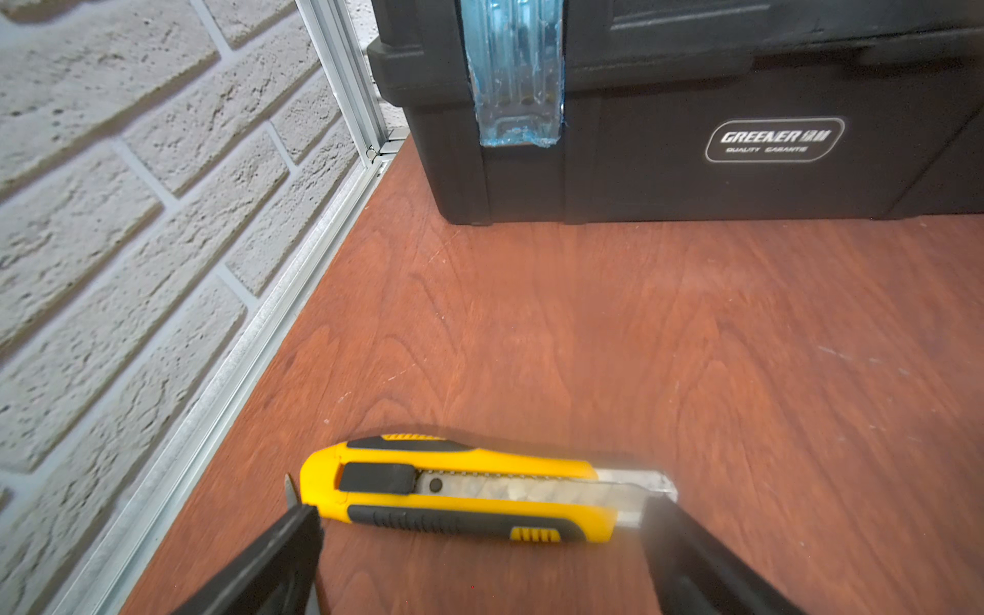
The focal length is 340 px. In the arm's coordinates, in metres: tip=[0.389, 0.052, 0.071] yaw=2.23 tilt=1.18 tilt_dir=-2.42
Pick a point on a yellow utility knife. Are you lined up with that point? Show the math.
Yellow utility knife: at (469, 487)
Spot straight below the gripper: (506, 539)
Offset right in the picture ≈ -0.014 m
Offset up in the picture ≈ 0.016 m
Picture right, in the arm's axes = (cos(yaw), sin(yaw)) = (cos(2.23), sin(2.23)) = (-0.612, 0.790)
Picture up, in the arm's axes = (-sin(yaw), cos(yaw)) = (-0.790, -0.612)
Move = offset right × picture right + offset up × picture up = -0.014 × (-0.612, 0.790) + 0.016 × (-0.790, -0.612) = (-0.004, -0.021) m
Goal = tip + move = (0.389, 0.052) + (-0.004, -0.021) = (0.385, 0.031) m
Distance to move = √((-0.004)² + (-0.021)²) = 0.021 m
Lined up (within 0.02 m)? 0.021 ≥ 0.02, so no
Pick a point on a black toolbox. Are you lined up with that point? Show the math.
Black toolbox: at (693, 133)
Spot straight below the gripper: (506, 539)
Offset right in the picture ≈ 0.113 m
Offset up in the picture ≈ 0.163 m
Picture right, in the arm's axes = (cos(yaw), sin(yaw)) = (cos(2.23), sin(2.23)) = (-0.612, 0.790)
Picture up, in the arm's axes = (-sin(yaw), cos(yaw)) = (-0.790, -0.612)
Move = offset right × picture right + offset up × picture up = 0.113 × (-0.612, 0.790) + 0.163 × (-0.790, -0.612) = (-0.198, -0.010) m
Goal = tip + move = (0.389, 0.052) + (-0.198, -0.010) = (0.191, 0.042) m
Distance to move = √((-0.198)² + (-0.010)²) = 0.198 m
Lined up (within 0.02 m)? 0.198 ≥ 0.02, so no
